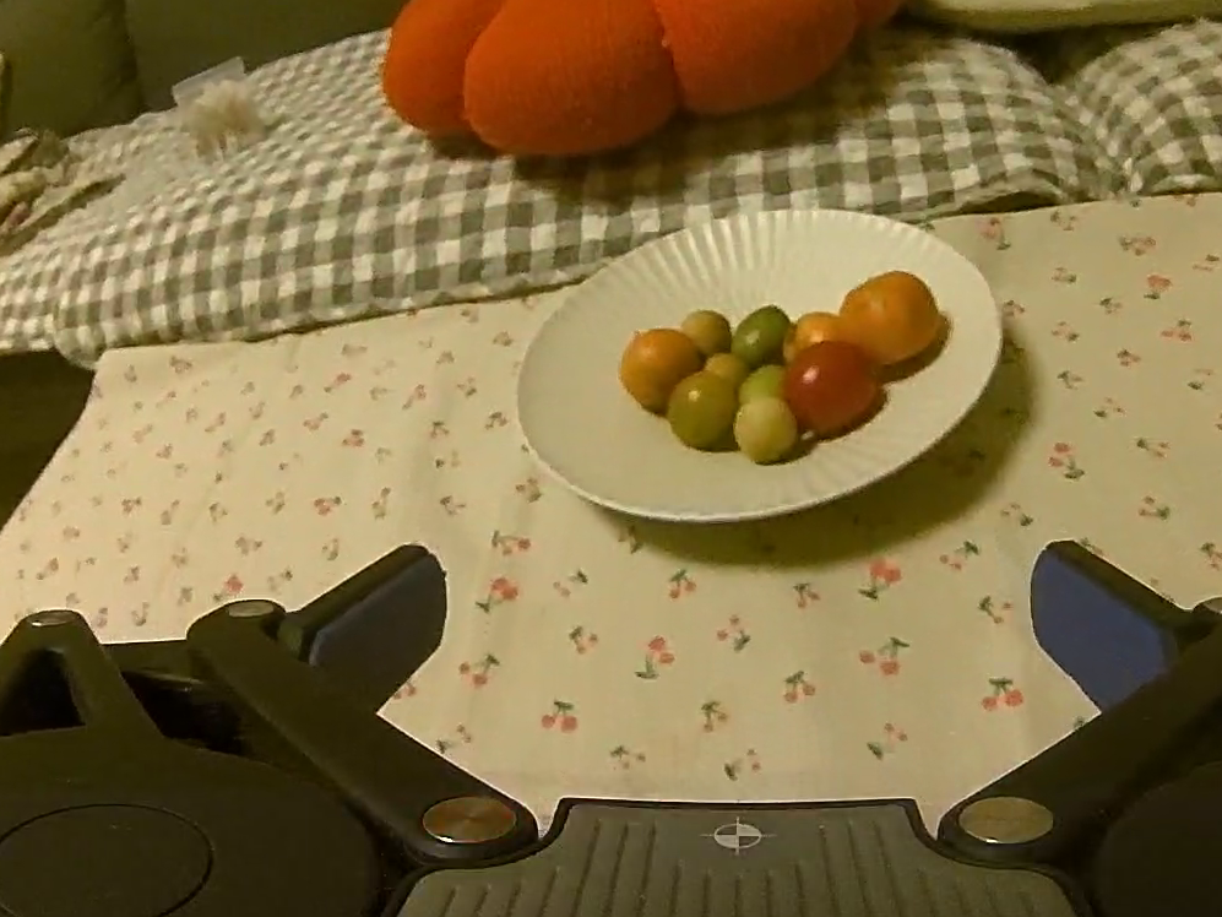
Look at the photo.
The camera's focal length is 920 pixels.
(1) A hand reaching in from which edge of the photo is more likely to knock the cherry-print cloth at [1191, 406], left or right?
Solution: right
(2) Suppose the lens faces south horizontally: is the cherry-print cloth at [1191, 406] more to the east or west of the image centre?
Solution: west
